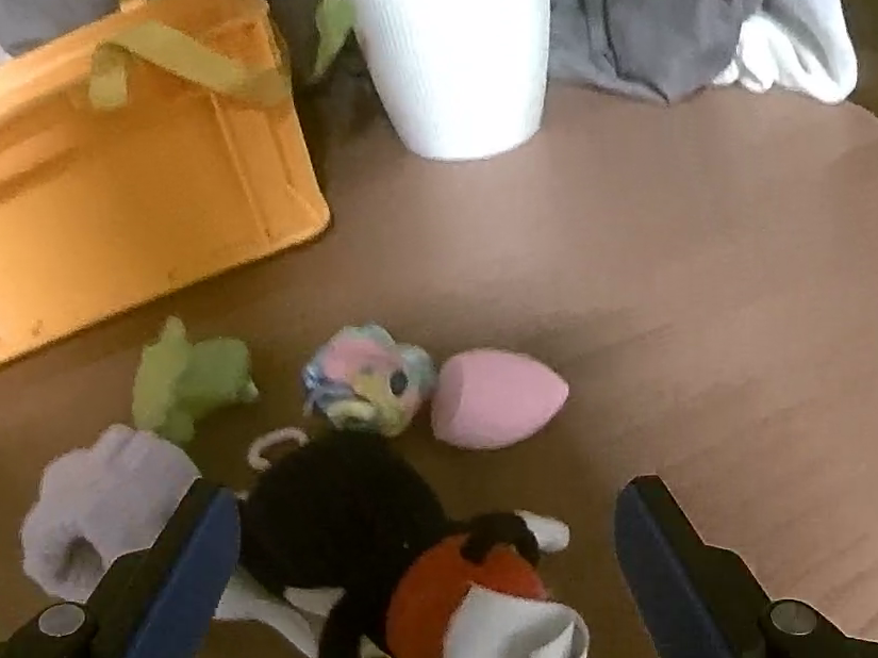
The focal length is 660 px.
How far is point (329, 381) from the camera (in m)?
0.244
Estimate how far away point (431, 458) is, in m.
0.256
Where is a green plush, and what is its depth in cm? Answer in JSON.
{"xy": [193, 382], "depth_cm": 26.9}
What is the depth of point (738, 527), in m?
0.206
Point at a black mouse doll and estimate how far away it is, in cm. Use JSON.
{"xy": [384, 558], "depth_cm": 16.9}
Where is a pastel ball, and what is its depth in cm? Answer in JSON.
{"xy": [363, 377], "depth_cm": 23.5}
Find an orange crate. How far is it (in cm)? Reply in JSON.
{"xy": [97, 217], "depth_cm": 32.4}
